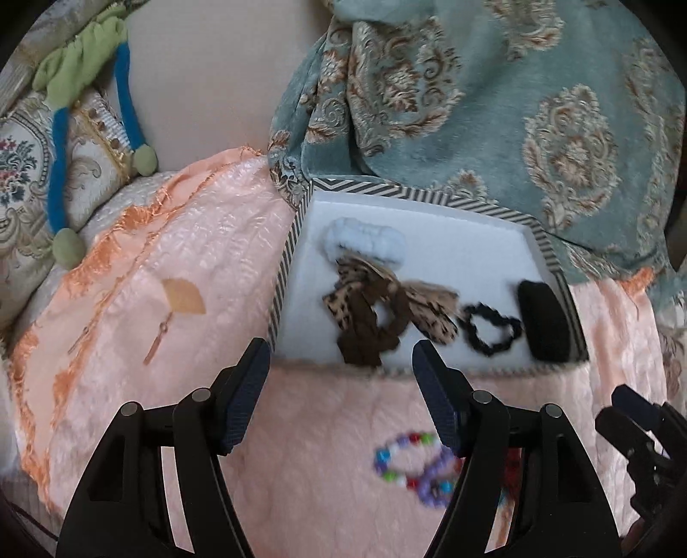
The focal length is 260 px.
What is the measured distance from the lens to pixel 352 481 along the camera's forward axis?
0.495 ft

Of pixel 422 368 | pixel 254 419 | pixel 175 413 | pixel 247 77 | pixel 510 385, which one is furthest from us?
pixel 247 77

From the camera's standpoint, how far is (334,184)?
319 millimetres

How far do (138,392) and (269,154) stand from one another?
12.96 inches

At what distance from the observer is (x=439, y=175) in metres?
0.34

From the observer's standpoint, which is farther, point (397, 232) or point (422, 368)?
point (397, 232)

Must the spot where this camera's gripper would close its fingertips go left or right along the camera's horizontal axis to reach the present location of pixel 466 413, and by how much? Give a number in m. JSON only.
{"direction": "right", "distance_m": 0.039}

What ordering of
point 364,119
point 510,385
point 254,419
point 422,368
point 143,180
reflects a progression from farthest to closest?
point 143,180
point 364,119
point 510,385
point 254,419
point 422,368

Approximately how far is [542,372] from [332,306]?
223 mm

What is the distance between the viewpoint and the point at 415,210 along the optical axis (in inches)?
13.15

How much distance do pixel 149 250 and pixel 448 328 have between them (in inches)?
13.90

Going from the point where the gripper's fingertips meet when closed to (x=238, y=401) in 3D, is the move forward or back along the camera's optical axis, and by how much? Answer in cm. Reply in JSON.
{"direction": "back", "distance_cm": 5.5}

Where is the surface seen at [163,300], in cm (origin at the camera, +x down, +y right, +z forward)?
(2.1, -19.1, 24.0)

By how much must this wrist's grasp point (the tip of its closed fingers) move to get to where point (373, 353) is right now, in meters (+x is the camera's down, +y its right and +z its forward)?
(0.025, 0.028, 0.080)

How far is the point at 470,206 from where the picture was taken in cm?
31.8

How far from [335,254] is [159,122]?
21.27 inches

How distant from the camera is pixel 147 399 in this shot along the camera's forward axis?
172mm

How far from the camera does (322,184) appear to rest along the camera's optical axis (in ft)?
1.04

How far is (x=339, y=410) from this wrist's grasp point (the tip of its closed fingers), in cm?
8.7

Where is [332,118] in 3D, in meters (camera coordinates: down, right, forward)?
(-0.215, -0.010, 0.302)

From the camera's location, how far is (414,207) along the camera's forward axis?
33.1 cm

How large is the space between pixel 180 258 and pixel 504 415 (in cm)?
32.6

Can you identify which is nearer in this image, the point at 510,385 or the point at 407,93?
the point at 510,385

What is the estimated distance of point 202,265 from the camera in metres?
0.27

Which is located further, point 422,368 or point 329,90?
point 329,90

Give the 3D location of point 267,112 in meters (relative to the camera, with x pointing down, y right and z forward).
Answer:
(-0.297, -0.127, 0.385)

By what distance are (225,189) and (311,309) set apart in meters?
0.24
